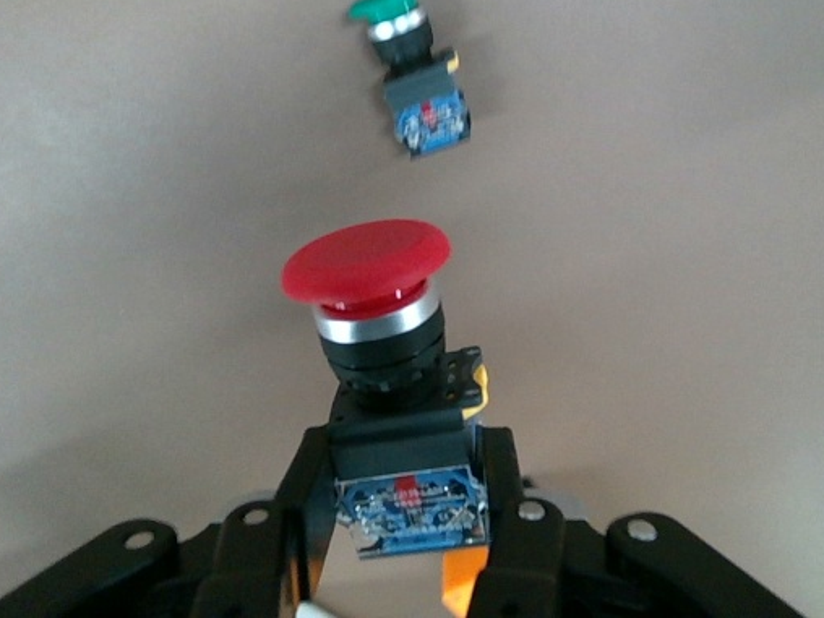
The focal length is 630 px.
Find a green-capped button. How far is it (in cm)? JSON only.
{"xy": [390, 2], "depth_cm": 27.9}
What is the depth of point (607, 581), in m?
0.103
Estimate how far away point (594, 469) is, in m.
0.435
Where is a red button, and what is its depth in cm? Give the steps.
Location: (365, 270)
Edge pixels: (289, 296), (447, 243)
Span in the image = sqrt((447 - 289)^2 + (296 - 243)^2) = 167 px
Real span ≈ 3.9 cm
Depth = focal length * real span / span in the image = 630 * 3.9 / 167 = 14.7 cm
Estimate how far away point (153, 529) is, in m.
0.111
